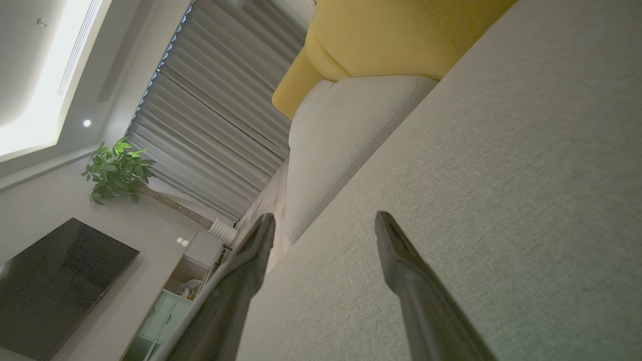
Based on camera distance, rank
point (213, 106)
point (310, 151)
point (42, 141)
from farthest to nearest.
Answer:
point (213, 106) → point (42, 141) → point (310, 151)

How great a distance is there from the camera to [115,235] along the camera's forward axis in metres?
2.647

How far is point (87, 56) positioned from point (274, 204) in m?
2.389

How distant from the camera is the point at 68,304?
186.7 centimetres

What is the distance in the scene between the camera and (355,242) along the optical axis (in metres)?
0.299

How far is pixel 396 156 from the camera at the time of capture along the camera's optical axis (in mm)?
347

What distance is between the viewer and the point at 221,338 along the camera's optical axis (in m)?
0.061

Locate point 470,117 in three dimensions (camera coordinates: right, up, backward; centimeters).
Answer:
(16.1, 9.0, -26.3)

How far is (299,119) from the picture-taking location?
6.783 feet

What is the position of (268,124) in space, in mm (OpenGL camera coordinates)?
(-775, 1125, -3644)

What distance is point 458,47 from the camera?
475 millimetres

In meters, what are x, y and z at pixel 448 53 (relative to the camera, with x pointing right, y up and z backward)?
(0.259, 0.301, -0.495)

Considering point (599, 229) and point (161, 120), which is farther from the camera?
point (161, 120)

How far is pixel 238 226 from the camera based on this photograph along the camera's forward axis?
12.980 ft

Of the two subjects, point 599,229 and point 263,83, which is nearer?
point 599,229

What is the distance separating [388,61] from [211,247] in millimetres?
2899

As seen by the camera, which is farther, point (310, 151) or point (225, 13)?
point (225, 13)

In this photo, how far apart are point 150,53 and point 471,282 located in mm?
4213

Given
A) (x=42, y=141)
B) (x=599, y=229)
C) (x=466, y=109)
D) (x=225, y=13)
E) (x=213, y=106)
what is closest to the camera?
(x=599, y=229)

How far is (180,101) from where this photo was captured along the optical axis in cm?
340.9

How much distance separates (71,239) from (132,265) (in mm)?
573

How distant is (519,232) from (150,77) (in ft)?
13.906

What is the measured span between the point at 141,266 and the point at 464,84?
10.511 ft
